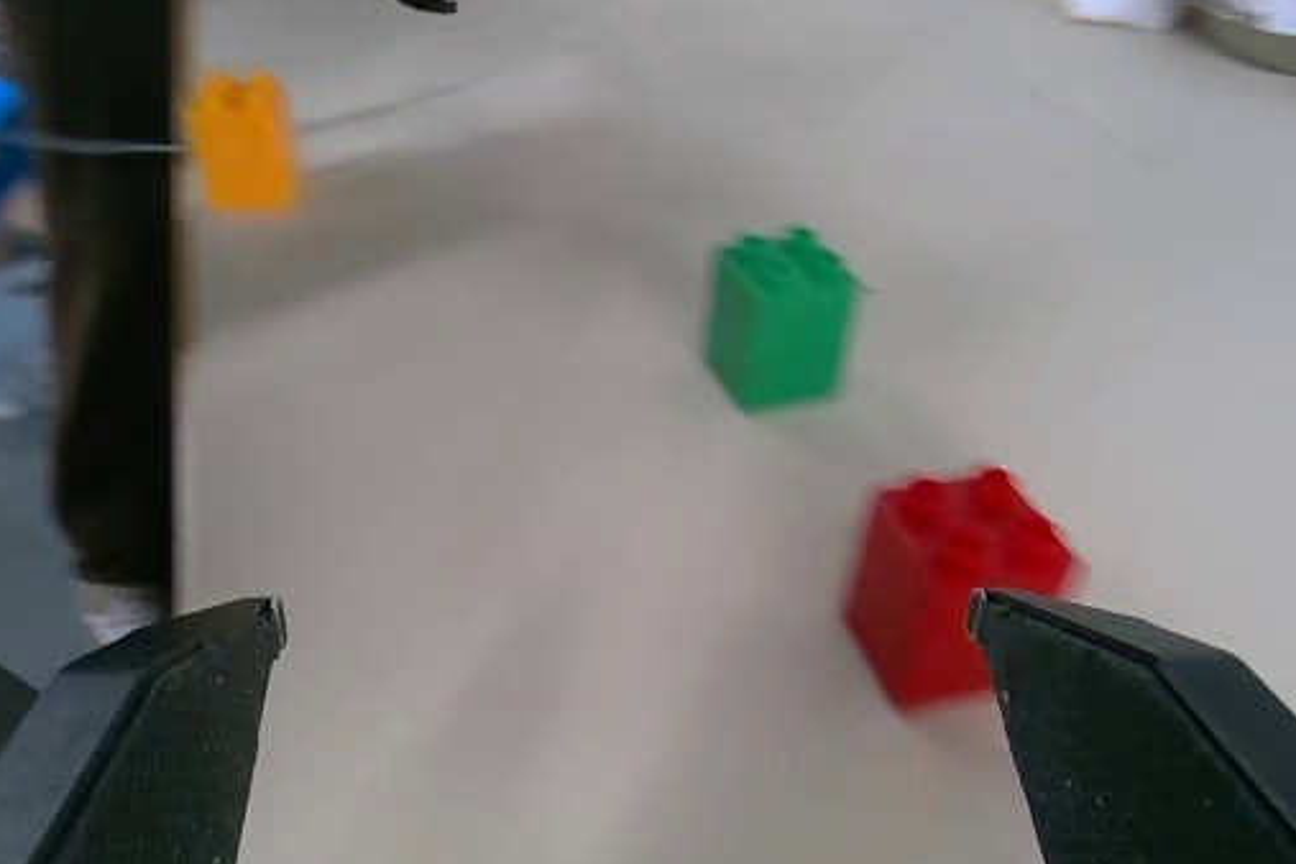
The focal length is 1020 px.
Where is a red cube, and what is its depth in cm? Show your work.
Location: (949, 584)
Opposite edges: (862, 653), (1035, 505)
Size in the image = √((1035 − 862)² + (653 − 505)²) = 228 px
Real size ≈ 4.6 cm
Distance = focal length × real size ÷ size in the image = 1020 × 4.6 ÷ 228 = 20.6 cm
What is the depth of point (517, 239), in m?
0.364
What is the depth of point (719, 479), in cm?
26.6
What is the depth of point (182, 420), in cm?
28.6
